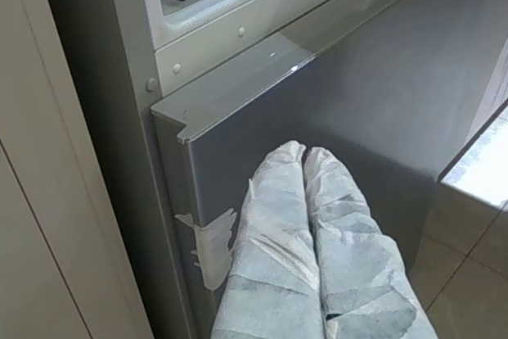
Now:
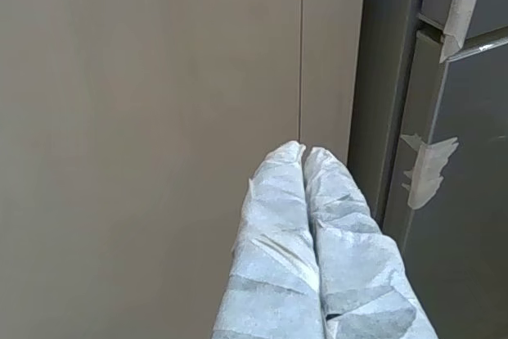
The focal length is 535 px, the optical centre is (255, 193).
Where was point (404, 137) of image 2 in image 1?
[179, 216]
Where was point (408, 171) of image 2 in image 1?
[193, 251]
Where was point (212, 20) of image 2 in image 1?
out of view
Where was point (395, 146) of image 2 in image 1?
[173, 225]
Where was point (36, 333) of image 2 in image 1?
out of view
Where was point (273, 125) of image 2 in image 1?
[4, 256]
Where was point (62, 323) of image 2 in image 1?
out of view
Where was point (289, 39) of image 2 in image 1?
out of view
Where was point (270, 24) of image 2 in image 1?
out of view
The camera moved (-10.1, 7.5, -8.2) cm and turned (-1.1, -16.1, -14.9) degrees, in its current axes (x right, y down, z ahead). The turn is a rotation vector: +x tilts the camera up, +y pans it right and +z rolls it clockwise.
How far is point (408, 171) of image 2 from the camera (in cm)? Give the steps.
In image 1: (193, 251)
Lens distortion: small
Without the rotation = (193, 251) rotated by (1.1, 16.1, 14.9) degrees = (331, 243)
Parallax in x = 331 − 408 = -77 px
Pixels from centre = 331 − 255 = 76 px
Depth = (focal length × move right − pixels from centre × move ahead) ÷ parallax = (535 × (-10.1) − 76 × (-8.2)) ÷ (-77) = (-5403.5 − (-623.2)) ÷ (-77) = -4780.3 ÷ (-77) = 62.1 cm
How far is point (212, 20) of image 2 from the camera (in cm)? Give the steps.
In image 1: out of view, so can't triangulate
Depth ≈ 44.2 cm
